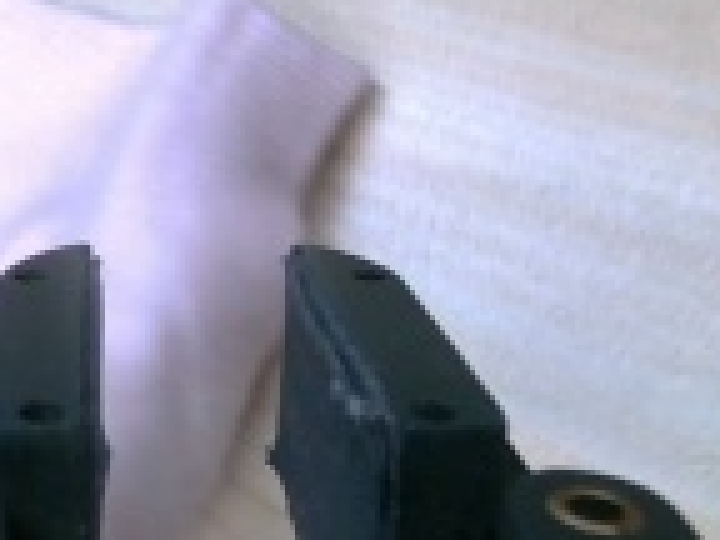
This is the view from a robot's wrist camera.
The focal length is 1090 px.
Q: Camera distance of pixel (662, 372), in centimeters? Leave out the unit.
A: 13.3
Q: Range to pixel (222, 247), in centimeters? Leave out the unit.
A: 12.6
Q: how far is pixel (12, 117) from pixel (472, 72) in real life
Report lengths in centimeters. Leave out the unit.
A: 7.5
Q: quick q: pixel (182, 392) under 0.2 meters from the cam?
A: Yes
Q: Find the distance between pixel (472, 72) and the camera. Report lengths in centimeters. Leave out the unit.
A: 15.1
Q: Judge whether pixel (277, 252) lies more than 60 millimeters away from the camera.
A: Yes
